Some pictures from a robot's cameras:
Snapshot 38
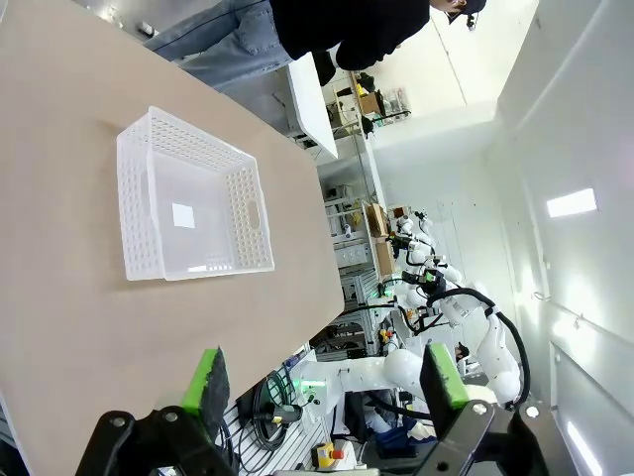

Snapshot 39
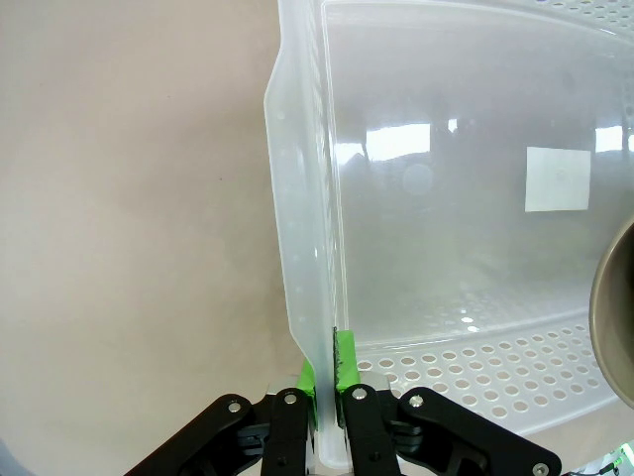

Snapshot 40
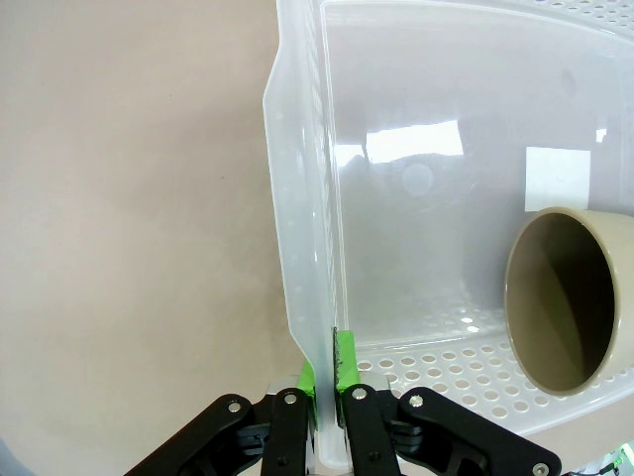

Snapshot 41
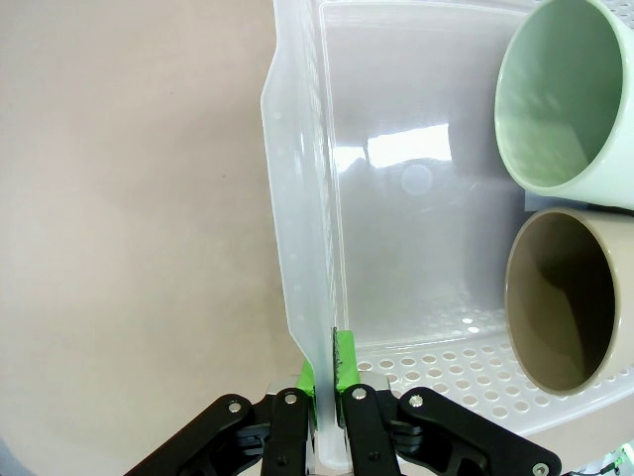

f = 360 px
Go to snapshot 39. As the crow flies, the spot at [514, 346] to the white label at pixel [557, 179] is 0.3 feet.
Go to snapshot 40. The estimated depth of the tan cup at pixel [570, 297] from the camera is 0.6 feet.
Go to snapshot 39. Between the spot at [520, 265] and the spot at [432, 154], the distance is 0.3 feet.
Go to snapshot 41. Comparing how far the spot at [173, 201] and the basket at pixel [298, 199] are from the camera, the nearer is the basket at pixel [298, 199].
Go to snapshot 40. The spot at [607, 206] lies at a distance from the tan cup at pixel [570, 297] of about 0.2 feet.
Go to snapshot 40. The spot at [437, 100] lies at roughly 0.5 feet from the camera.
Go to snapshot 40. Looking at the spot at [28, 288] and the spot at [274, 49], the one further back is the spot at [28, 288].
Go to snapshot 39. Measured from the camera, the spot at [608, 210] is 0.6 feet away.
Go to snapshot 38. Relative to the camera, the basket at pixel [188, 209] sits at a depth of 1.8 feet.
